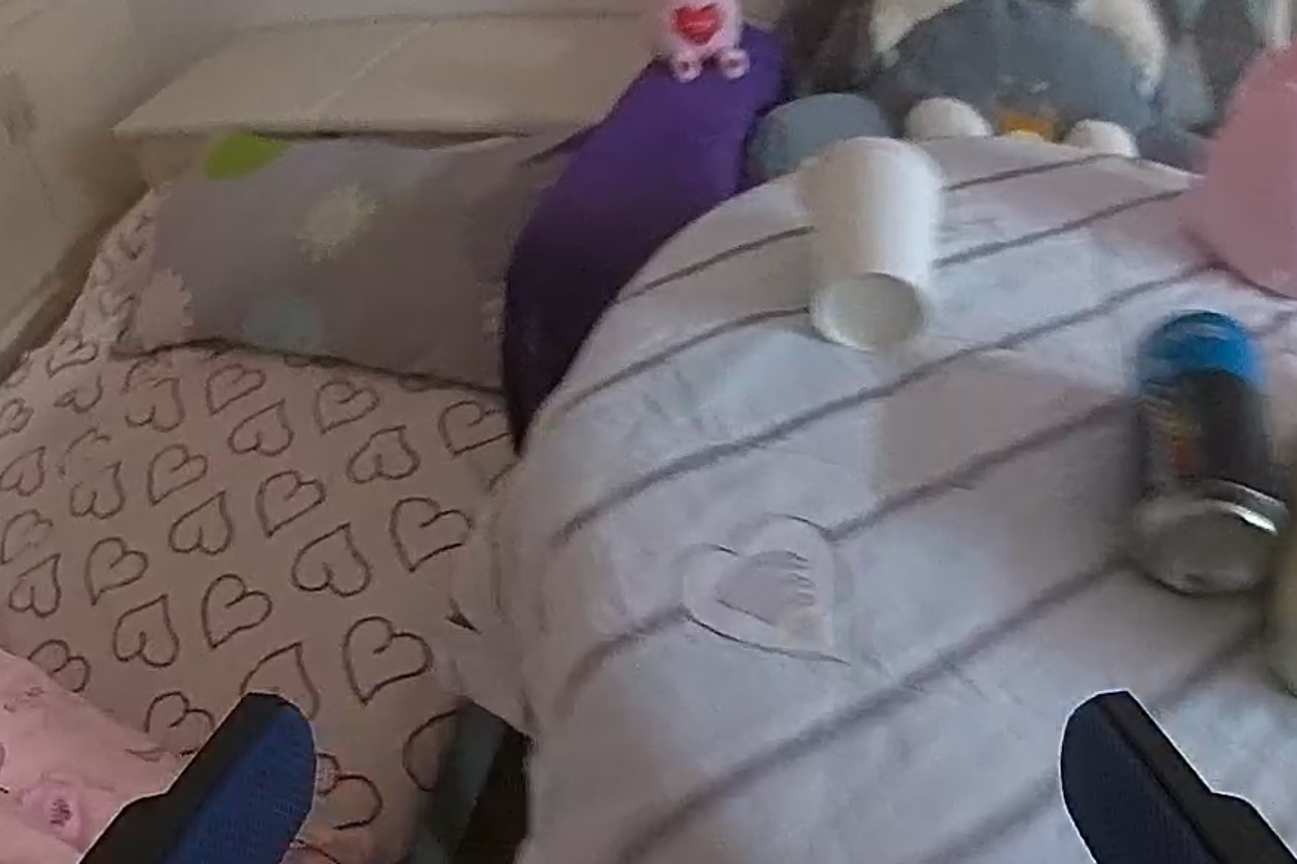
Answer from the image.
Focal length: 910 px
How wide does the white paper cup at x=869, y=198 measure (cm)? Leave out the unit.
5.8
